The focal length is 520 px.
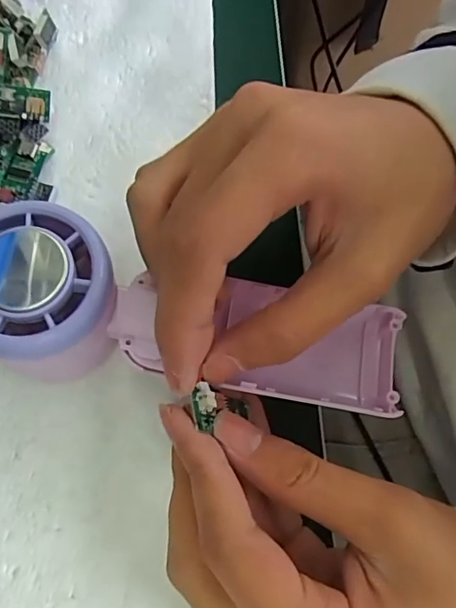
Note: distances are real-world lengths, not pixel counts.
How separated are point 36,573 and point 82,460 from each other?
1.70 inches

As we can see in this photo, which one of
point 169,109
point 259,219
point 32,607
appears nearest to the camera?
point 259,219

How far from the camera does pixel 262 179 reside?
0.150 meters

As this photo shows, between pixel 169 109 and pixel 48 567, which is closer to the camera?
pixel 48 567

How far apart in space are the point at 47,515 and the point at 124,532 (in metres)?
0.031

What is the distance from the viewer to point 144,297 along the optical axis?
0.631 feet

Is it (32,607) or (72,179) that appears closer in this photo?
(32,607)

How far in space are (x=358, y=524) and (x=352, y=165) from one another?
0.110 metres

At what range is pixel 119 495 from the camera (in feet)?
0.660

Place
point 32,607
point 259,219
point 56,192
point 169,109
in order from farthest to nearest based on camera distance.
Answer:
point 169,109 > point 56,192 > point 32,607 > point 259,219

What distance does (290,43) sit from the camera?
19.31 inches

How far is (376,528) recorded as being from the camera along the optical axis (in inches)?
6.42

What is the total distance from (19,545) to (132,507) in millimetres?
44

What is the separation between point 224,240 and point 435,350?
21.9 centimetres

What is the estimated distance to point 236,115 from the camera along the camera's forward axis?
16.7 cm

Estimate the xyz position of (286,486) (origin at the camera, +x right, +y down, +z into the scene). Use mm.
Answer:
(18, 59, 170)

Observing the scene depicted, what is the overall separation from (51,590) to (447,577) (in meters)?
0.135

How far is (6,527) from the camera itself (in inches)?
7.57

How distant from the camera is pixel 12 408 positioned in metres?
0.207

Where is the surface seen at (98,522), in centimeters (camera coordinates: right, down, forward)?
(-5.0, 8.4, 19.6)

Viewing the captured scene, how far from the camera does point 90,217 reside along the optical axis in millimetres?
241

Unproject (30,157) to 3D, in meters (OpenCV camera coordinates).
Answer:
(-0.091, -0.067, 0.232)

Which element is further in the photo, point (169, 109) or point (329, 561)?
point (169, 109)
